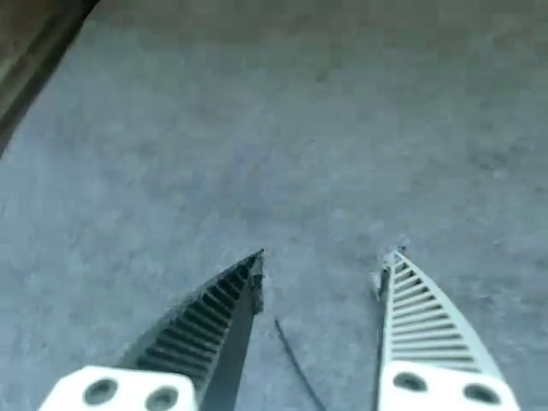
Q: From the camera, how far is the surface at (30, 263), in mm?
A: Roughly 309 millimeters
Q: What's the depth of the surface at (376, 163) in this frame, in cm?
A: Roughly 26.4 centimeters
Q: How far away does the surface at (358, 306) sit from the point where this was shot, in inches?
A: Roughly 9.3 inches
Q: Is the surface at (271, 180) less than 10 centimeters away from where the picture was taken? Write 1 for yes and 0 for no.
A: 0
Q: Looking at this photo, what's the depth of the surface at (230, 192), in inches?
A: Roughly 11.2 inches
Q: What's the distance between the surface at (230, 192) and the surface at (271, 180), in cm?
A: Roughly 3.1 centimeters
